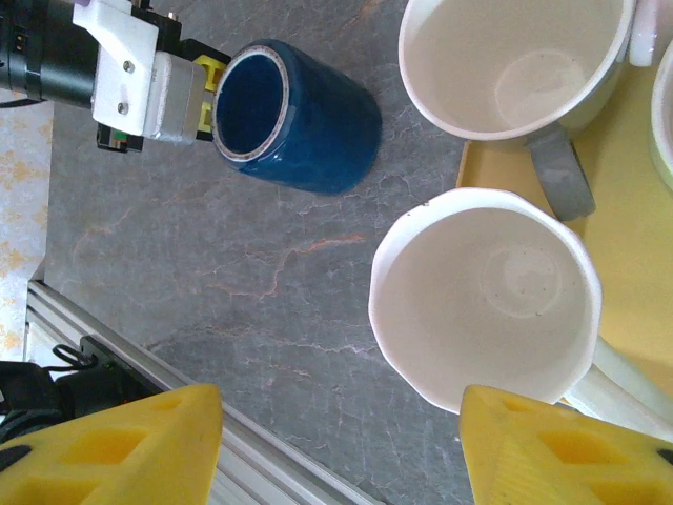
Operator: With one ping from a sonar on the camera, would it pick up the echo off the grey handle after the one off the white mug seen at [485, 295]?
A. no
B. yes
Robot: A
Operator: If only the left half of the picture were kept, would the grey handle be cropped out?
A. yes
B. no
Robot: A
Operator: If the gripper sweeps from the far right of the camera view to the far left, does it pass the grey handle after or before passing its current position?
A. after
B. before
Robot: B
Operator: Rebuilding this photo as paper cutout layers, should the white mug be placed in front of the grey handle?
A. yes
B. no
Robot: B
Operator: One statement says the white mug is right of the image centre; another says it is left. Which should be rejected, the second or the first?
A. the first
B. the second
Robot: B
